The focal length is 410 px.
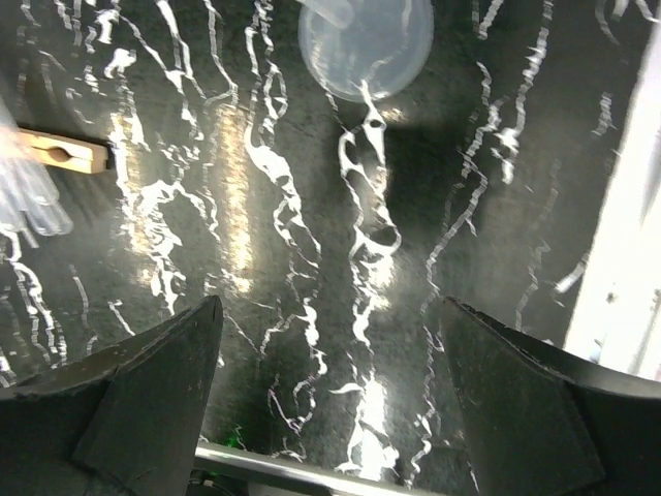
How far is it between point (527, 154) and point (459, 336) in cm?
11.9

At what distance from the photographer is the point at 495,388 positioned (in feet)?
0.32

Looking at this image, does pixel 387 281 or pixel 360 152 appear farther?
pixel 387 281

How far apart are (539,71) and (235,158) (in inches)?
6.41

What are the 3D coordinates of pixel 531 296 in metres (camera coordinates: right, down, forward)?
(0.110, 0.024, 0.225)

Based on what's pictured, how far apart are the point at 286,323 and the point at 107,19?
0.21m

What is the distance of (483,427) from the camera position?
4.17 inches

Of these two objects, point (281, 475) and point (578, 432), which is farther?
point (281, 475)

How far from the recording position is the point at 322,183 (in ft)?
0.75

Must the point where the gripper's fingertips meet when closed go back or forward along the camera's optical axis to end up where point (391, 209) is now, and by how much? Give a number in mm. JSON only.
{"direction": "forward", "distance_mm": 76}

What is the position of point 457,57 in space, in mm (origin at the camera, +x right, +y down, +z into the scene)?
(58, -93, 191)

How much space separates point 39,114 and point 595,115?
31.7 centimetres

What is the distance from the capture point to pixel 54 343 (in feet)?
1.08

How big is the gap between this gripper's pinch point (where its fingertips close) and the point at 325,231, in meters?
0.10

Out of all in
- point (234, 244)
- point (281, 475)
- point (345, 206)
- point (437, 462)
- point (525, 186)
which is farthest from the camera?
point (281, 475)

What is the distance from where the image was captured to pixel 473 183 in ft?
0.69

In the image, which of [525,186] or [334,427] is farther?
[334,427]

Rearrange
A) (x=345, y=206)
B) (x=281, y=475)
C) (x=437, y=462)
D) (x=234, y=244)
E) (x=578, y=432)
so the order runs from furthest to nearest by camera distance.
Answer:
(x=281, y=475), (x=437, y=462), (x=234, y=244), (x=345, y=206), (x=578, y=432)

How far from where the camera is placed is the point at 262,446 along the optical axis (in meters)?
0.32

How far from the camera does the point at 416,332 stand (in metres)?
0.25

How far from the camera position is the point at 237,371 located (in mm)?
295

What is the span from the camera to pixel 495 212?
213 millimetres

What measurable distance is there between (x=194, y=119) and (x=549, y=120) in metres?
0.19

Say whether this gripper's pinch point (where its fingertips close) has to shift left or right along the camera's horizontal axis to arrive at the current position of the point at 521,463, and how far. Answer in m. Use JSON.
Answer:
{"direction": "right", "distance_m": 0.042}

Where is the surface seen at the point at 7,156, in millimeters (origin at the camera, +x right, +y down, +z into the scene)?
(-190, -56, 232)

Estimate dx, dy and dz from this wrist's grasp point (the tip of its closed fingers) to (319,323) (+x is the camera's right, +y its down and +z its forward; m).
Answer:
(-0.008, 0.027, 0.114)

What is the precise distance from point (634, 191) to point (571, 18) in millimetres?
86
